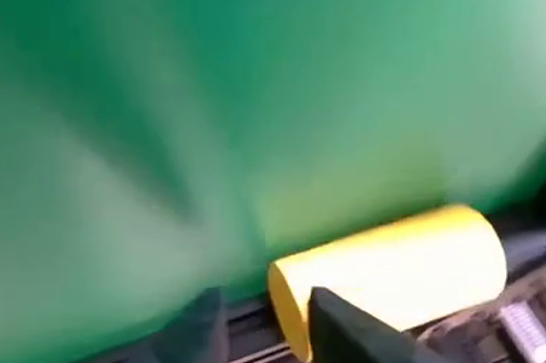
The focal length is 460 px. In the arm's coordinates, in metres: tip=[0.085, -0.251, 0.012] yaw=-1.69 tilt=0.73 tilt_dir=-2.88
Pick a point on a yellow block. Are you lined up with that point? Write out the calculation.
Yellow block: at (416, 268)
Where the gripper would land if lowered vertically: (241, 224)
Gap right in the picture ≈ 0.045 m
Gap up in the picture ≈ -0.015 m
Picture right, in the arm's axes = (cos(yaw), sin(yaw)) = (cos(-1.69), sin(-1.69)) = (-0.119, -0.993)
Picture up, in the arm's axes = (-sin(yaw), cos(yaw)) = (0.993, -0.119)
Move = gap right · picture right + gap up · picture up = 0.045 · (-0.119, -0.993) + (-0.015) · (0.993, -0.119) = (-0.020, -0.043) m
Goal = tip + move = (0.085, -0.251) + (-0.020, -0.043) = (0.065, -0.294) m
Distance to move = √((-0.020)² + (-0.043)²) = 0.047 m
Lined up (within 0.02 m)? 0.047 ≥ 0.02, so no
